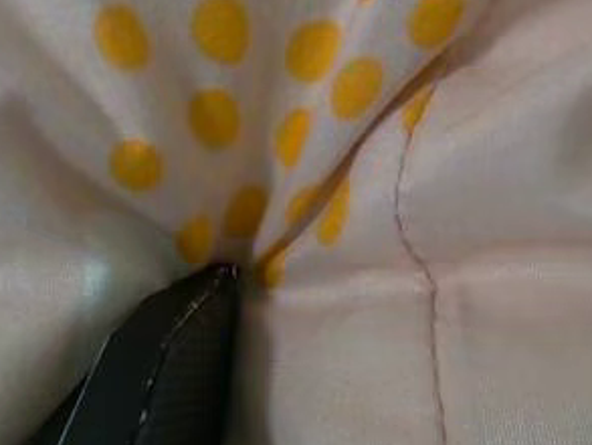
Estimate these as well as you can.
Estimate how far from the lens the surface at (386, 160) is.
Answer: 3 inches
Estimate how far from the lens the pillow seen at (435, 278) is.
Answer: 3 inches
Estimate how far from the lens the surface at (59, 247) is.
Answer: 3 inches
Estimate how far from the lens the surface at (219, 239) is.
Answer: 4 inches
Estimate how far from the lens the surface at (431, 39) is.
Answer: 3 inches
